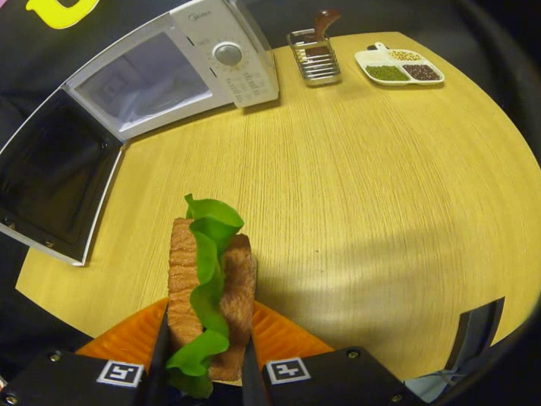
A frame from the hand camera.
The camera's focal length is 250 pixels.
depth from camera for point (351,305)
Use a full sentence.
The depth of point (351,305) is 207 millimeters.
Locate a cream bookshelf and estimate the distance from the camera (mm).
The camera can't see the cream bookshelf from here.
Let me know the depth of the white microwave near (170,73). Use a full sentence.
The distance from the camera to the white microwave near (170,73) is 397 millimeters.
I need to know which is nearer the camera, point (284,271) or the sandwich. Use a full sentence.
Looking at point (284,271) and the sandwich, the camera sits closer to the sandwich.
